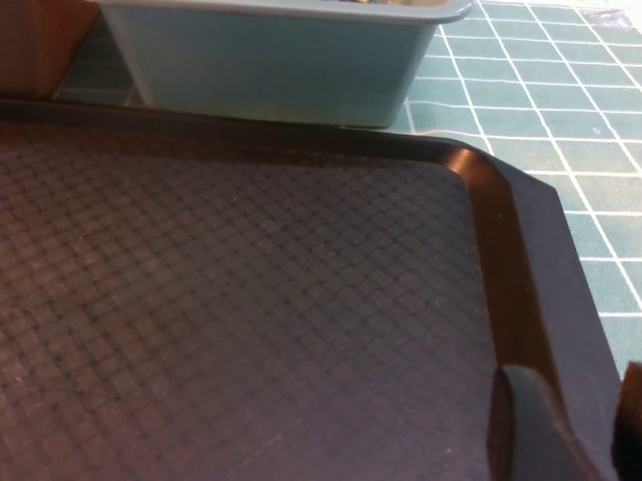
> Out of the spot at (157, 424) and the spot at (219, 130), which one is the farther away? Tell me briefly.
The spot at (219, 130), it's more distant.
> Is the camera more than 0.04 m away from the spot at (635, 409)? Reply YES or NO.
YES.
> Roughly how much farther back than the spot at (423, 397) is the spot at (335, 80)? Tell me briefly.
That's about 0.125 m.
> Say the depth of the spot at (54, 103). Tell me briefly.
About 0.389 m from the camera.
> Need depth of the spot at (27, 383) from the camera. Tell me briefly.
About 0.250 m from the camera.
